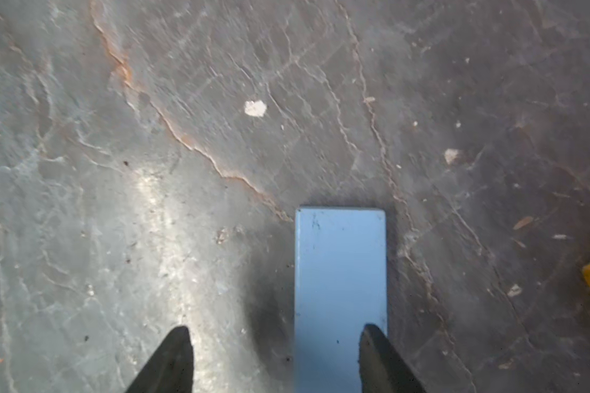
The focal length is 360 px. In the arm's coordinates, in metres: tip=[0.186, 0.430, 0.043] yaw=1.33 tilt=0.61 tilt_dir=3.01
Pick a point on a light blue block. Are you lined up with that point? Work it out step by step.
Light blue block: pixel (337, 284)
Going straight down, the gripper lands at: (286, 318)
Gap right in the picture ≈ 0.017 m
Gap up in the picture ≈ 0.014 m
Picture right, in the arm's axes = (cos(yaw), sin(yaw)) = (cos(1.33), sin(1.33)) = (0.238, 0.971)
Picture up, in the arm's axes = (-sin(yaw), cos(yaw)) = (-0.971, 0.238)
Move = gap right × picture right + gap up × picture up = 0.017 × (0.238, 0.971) + 0.014 × (-0.971, 0.238) = (-0.010, 0.020) m
Target = tip + move = (0.186, 0.430) + (-0.010, 0.020) = (0.176, 0.450) m
Distance to move = √((-0.010)² + 0.020²) = 0.022 m
Lined up (within 0.02 m)? 0.022 ≥ 0.02, so no
